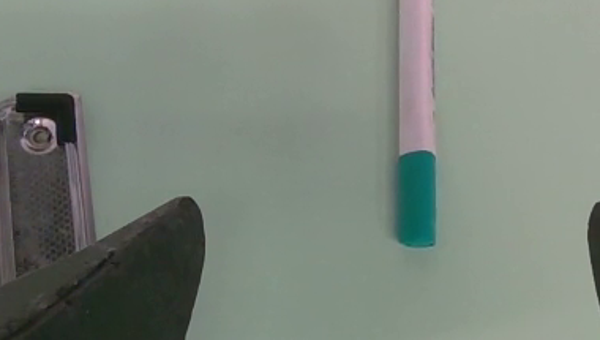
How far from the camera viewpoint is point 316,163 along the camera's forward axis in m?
0.23

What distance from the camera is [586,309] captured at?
0.740 ft

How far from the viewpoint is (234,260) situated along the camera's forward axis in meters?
0.22

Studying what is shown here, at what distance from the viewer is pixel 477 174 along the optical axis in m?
0.23

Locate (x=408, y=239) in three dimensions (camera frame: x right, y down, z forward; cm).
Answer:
(3.5, 2.2, 21.8)

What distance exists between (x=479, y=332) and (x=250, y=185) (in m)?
0.09

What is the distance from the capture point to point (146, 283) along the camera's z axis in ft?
0.41

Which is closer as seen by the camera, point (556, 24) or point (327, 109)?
point (327, 109)

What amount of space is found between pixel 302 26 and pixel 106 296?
15.1 centimetres

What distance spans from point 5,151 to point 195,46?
6.5 centimetres

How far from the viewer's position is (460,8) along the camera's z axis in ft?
0.82

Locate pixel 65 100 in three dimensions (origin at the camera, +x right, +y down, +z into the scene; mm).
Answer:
(-70, -21, 217)

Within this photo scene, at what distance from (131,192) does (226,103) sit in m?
0.04

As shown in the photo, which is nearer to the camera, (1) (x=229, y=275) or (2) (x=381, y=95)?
(1) (x=229, y=275)

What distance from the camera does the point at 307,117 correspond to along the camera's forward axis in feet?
0.76

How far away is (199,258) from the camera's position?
15.8 cm

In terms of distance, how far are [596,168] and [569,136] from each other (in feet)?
0.05

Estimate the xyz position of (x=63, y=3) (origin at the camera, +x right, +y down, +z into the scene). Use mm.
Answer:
(-76, -54, 232)

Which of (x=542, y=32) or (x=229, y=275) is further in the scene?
(x=542, y=32)

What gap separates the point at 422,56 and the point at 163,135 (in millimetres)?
90

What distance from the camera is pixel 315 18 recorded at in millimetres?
241
